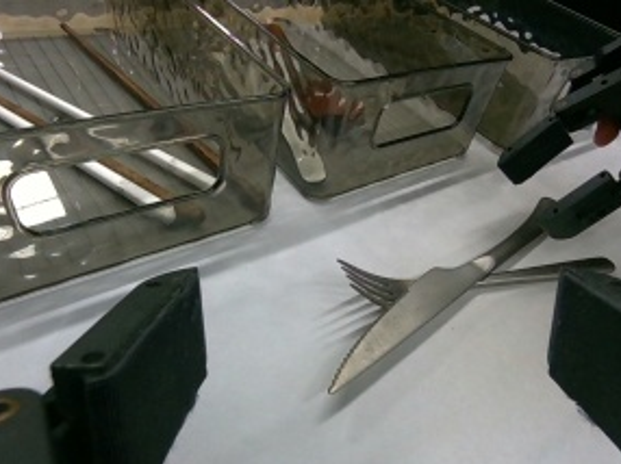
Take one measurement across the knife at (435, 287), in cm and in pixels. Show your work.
True span: about 2.1 cm
Edge pixels: (424, 273), (449, 306)
Span in pixels = sqrt((449 - 424)^2 + (306 - 273)^2) = 41 px
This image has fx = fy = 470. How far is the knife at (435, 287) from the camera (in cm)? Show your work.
Depth = focal length * true span / span in pixels = 470 * 2.1 / 41 = 24.1 cm
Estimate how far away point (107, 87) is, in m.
0.321
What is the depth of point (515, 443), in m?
0.198
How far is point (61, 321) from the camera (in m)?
0.193
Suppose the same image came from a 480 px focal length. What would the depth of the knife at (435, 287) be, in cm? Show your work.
Depth = focal length * true span / span in pixels = 480 * 2.1 / 41 = 24.6 cm
